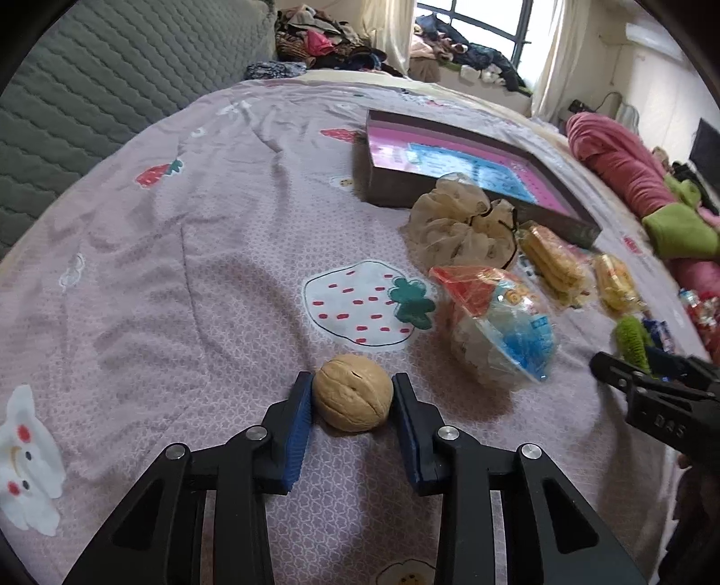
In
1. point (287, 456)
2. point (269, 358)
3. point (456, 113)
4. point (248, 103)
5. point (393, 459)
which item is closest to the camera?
point (287, 456)

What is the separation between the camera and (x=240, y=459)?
0.064 m

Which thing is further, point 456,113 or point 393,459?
point 456,113

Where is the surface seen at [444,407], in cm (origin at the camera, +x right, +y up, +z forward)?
(4.2, -4.6, 11.9)

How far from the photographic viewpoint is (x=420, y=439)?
77 mm

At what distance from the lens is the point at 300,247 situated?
17.3 cm

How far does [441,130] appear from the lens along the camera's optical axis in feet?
1.202

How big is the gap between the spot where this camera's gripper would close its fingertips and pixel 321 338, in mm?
26

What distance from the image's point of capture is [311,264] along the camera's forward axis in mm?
164

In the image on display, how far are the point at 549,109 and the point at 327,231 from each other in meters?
3.268

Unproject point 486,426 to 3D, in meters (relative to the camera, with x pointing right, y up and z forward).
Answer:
(0.062, -0.056, 0.113)

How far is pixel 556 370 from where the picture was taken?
13.7cm

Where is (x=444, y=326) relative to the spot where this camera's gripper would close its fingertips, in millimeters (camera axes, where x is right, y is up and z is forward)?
(50, 25, 20)

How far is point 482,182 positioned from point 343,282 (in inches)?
10.19

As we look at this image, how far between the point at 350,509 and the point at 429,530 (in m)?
0.033

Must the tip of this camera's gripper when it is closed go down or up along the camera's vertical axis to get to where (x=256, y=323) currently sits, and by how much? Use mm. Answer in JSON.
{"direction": "up", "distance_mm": 27}

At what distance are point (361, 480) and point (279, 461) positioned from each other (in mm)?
42

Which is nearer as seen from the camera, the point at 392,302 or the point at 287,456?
the point at 287,456

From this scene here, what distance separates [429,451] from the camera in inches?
2.87

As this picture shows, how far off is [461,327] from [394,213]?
13.8 centimetres

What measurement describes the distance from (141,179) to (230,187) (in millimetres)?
127

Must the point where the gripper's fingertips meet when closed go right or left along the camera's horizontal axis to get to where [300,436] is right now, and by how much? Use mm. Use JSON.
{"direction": "left", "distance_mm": 19}

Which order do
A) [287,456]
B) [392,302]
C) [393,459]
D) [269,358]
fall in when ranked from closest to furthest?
[287,456] < [393,459] < [269,358] < [392,302]

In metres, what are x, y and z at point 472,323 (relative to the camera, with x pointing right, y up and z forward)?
(0.050, -0.006, 0.112)

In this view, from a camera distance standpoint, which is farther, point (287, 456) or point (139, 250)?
point (139, 250)

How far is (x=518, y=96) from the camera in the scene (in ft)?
6.077

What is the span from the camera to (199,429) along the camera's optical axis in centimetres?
9.7
